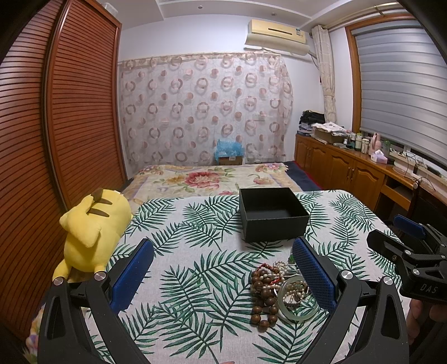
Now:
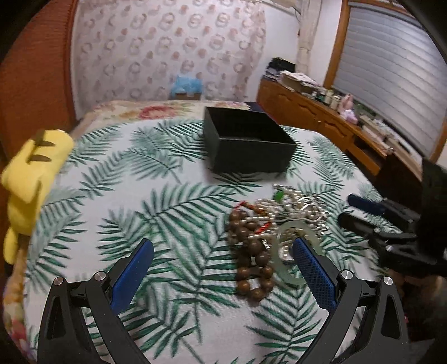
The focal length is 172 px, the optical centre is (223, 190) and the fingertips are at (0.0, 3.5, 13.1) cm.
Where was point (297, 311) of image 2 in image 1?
[294, 339]
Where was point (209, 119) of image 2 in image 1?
[242, 201]
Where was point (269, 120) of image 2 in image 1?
[291, 194]
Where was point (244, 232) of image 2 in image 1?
[259, 284]
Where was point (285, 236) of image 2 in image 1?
[293, 287]
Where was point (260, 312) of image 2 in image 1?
[265, 336]
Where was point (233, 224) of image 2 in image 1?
[253, 279]
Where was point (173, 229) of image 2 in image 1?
[214, 281]
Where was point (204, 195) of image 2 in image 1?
[238, 259]
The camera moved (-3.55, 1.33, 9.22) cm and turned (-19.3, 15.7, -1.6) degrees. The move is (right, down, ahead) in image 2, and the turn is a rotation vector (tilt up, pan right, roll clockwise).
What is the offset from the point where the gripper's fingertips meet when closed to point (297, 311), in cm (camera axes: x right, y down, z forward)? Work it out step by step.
Match in image 1: (294, 339)
Lens distortion: too large to triangulate
Depth by eye ≈ 12.6 cm
Right of the camera ≈ 7.2 cm
Down from the camera ≈ 11.8 cm
Offset = (right, down, depth) - fingertips = (7.2, 11.8, 12.6) - (0.0, 3.5, 13.1) = (7.2, 8.3, -0.5) cm
Between the fingers? no
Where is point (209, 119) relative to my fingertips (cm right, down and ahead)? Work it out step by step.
Match in image 1: (242, 201)
Lens distortion: too large to triangulate
Depth by eye ≈ 25.1 cm
Right of the camera ≈ -2.1 cm
Down from the camera ≈ -11.0 cm
Offset = (right, down, depth) - fingertips = (-2.1, -11.0, 25.1) - (0.0, 3.5, 13.1) = (-2.1, -14.5, 12.0) cm
Between the fingers? no
